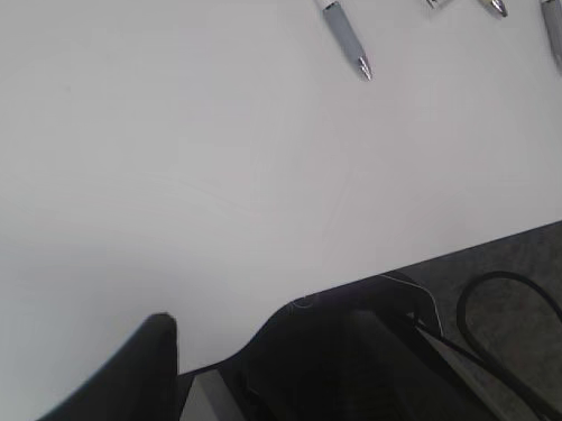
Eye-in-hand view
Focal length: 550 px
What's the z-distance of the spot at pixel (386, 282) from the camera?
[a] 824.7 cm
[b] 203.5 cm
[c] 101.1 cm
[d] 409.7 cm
c
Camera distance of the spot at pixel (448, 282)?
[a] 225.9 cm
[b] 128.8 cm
b
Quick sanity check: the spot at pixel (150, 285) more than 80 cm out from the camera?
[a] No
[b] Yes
a
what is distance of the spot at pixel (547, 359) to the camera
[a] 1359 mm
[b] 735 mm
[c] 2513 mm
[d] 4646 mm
a
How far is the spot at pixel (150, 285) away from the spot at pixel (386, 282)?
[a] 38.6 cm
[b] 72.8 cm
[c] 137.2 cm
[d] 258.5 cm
b
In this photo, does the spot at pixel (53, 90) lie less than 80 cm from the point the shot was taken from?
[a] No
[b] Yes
b
